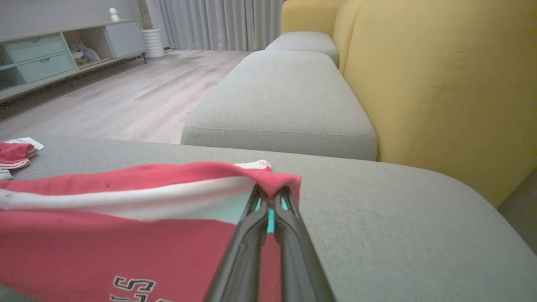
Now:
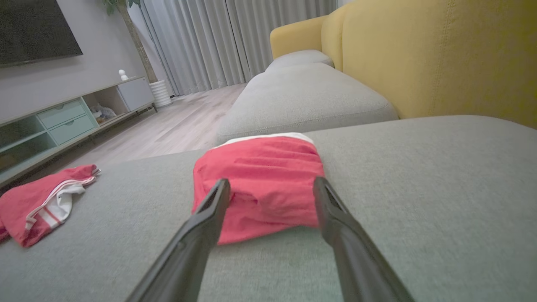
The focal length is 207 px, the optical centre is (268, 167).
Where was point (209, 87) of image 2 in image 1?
[209, 47]
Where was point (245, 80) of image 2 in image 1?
[247, 48]
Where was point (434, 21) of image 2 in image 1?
[437, 60]
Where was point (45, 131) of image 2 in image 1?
[14, 65]
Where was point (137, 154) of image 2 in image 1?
[113, 111]
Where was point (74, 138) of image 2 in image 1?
[47, 78]
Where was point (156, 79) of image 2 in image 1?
[151, 25]
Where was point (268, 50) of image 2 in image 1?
[278, 20]
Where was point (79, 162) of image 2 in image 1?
[50, 105]
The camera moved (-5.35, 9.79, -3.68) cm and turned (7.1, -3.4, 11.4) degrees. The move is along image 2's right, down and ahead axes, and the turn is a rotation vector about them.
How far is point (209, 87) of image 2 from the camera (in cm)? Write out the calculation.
Same point in image 1: (209, 47)
Lens distortion: small
With the camera's turn undone = (209, 47) rotated by (-7.1, 3.4, -11.4) degrees = (207, 92)
Shift in y = 92 - 87 = 5 px, too small to triangulate
Estimated depth ≈ 369.6 cm
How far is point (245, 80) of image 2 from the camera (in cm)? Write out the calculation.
Same point in image 1: (247, 48)
Lens distortion: small
With the camera's turn undone = (247, 48) rotated by (-7.1, 3.4, -11.4) degrees = (241, 85)
Shift in y = 85 - 80 = 5 px, too small to triangulate
Estimated depth ≈ 357.0 cm
